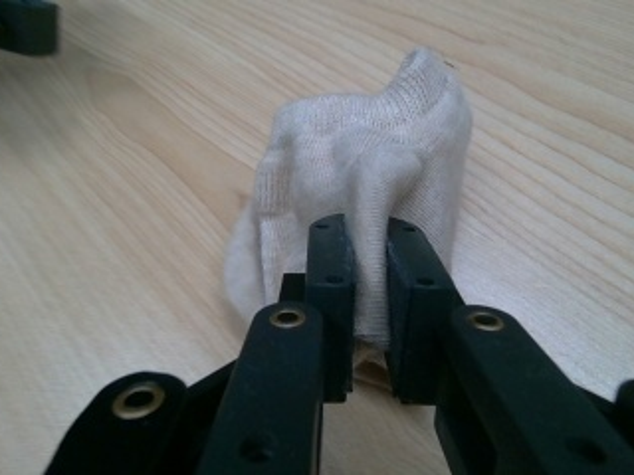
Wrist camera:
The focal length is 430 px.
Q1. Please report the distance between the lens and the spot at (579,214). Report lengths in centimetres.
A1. 14.0 centimetres.

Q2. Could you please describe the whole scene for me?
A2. A black two-fingered gripper is pinching a pale, knitted item that looks like a sock. It is on a light surface with a wood-grain pattern. Part of another dark object shows in the top left corner.

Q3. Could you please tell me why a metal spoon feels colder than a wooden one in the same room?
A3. Metal conducts heat away from your hand faster than wood does.

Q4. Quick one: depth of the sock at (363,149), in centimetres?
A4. 9.3 centimetres.

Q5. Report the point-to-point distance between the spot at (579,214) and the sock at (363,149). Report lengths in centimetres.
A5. 9.1 centimetres.

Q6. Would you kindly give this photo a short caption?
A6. Gripper pinching a pale sock

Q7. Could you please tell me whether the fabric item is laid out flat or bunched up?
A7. It is bunched up, with folds in the fabric.

